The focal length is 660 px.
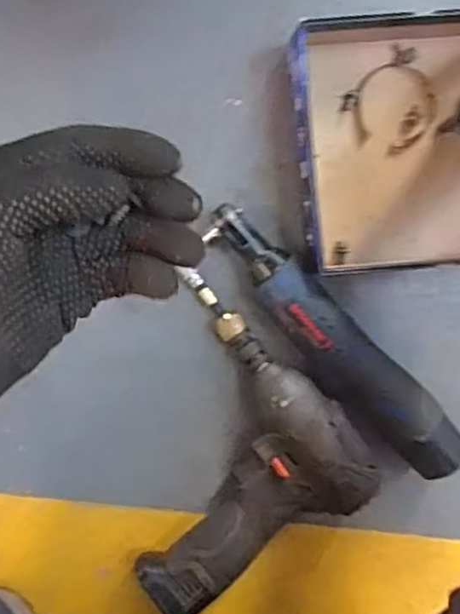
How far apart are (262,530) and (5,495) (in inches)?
8.46

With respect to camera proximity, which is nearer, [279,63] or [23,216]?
[23,216]

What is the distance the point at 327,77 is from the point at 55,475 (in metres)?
0.41

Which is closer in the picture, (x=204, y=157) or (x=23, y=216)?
(x=23, y=216)

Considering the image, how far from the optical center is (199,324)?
567 mm

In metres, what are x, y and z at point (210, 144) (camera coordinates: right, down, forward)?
(-0.017, -0.142, 0.564)

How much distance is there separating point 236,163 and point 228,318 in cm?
13.4

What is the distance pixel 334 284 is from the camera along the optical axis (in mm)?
555

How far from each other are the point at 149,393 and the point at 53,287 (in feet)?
1.00

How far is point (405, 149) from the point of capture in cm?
56.5

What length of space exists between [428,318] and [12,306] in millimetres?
429

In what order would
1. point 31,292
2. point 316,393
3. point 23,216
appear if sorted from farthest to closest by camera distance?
point 316,393 → point 31,292 → point 23,216

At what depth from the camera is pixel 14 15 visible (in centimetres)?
54.8

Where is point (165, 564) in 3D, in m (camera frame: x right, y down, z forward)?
(-0.050, 0.196, 0.542)

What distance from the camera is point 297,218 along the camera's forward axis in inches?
22.23

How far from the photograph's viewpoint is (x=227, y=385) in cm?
57.6

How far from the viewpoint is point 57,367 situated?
22.23 inches

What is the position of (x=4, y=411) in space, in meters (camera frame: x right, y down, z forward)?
(-0.186, 0.085, 0.560)

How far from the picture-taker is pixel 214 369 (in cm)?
57.4

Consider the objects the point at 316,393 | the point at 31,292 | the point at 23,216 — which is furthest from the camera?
the point at 316,393

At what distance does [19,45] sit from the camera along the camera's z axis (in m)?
0.55

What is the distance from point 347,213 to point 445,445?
20.2cm
